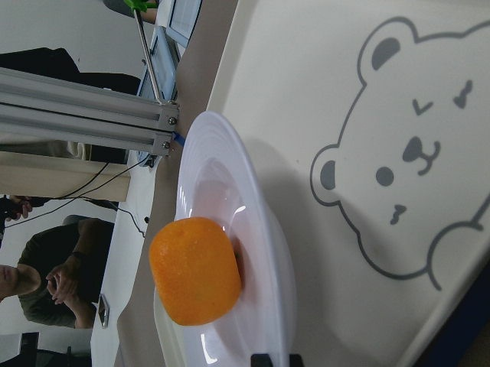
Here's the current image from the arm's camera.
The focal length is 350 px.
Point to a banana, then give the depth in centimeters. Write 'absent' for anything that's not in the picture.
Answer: absent
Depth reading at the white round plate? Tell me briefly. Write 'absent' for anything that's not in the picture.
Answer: The white round plate sits about 14.2 cm away.
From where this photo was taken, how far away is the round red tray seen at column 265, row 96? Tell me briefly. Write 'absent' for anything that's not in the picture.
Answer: absent
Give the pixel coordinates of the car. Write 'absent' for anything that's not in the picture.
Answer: absent
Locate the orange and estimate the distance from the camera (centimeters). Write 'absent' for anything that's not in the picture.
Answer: column 195, row 280, 20.5 cm
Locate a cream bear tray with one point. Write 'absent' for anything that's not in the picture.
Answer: column 321, row 92
